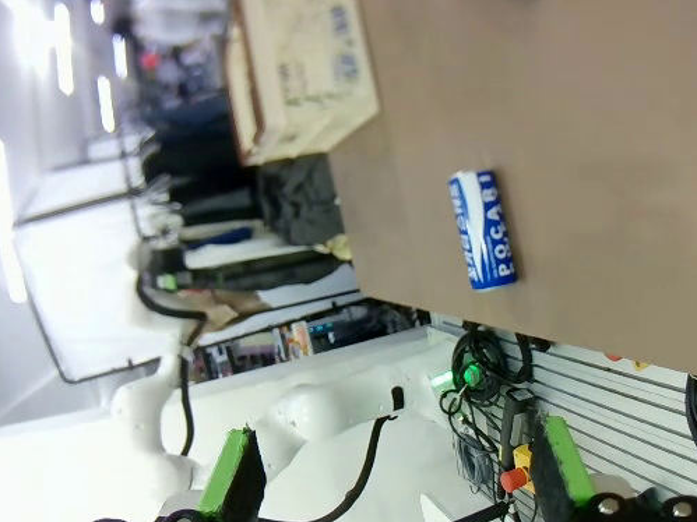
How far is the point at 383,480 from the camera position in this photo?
1809 millimetres

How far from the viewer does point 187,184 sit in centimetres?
184.2

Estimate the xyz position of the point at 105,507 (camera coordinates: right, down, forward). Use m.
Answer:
(-0.874, 0.863, 1.516)

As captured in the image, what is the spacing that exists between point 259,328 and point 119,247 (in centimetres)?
79.4

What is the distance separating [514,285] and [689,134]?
30.0 centimetres

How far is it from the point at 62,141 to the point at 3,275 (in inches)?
28.14

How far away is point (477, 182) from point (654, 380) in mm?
335

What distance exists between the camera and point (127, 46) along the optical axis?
2297mm

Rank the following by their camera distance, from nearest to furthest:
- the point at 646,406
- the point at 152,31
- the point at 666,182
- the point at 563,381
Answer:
the point at 666,182
the point at 646,406
the point at 563,381
the point at 152,31

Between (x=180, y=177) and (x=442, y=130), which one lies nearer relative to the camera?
(x=442, y=130)

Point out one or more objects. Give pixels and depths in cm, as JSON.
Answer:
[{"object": "blue can", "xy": [483, 229], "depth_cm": 53.5}]

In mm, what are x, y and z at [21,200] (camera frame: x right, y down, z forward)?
(-1609, -302, 2134)

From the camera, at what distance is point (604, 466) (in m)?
0.664

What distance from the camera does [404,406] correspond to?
100.2 cm

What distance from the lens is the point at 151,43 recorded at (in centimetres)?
233.6

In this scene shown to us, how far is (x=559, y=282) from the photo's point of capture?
486mm

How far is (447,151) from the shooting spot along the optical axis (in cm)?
64.7

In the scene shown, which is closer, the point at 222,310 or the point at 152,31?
the point at 222,310
